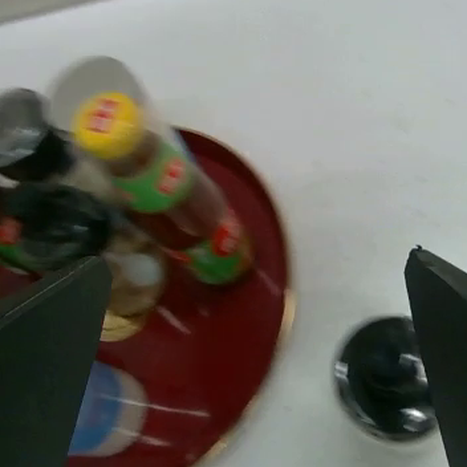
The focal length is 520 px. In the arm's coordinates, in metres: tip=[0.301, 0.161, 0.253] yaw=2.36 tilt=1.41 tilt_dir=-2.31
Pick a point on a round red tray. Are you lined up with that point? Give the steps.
Round red tray: at (200, 352)
Where the gripper would land, going straight down: (358, 400)
Error right in the picture ~ -0.111 m
Error up in the picture ~ 0.038 m
Picture right, in the arm's axes = (cos(yaw), sin(yaw)) = (cos(2.36), sin(2.36)) = (-0.710, 0.704)
Picture up, in the arm's axes = (-sin(yaw), cos(yaw)) = (-0.704, -0.710)
Move = error right * picture right + error up * picture up = -0.111 * (-0.710, 0.704) + 0.038 * (-0.704, -0.710) = (0.052, -0.105) m
Goal = tip + move = (0.301, 0.161) + (0.052, -0.105) = (0.353, 0.056) m
Length of the move = sqrt(0.052**2 + (-0.105)**2) = 0.117 m
Lined up (within 0.02 m)? 0.117 >= 0.02, so no
